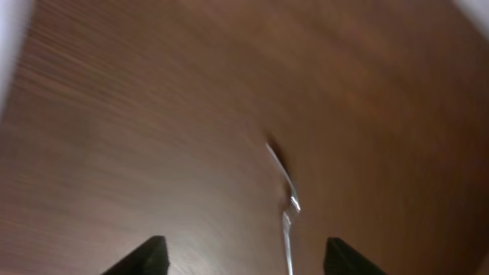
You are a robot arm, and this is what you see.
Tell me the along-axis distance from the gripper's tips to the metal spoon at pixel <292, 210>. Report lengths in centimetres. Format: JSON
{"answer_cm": 15.7}

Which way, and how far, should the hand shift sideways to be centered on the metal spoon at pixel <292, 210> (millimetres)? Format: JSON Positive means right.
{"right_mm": 50}

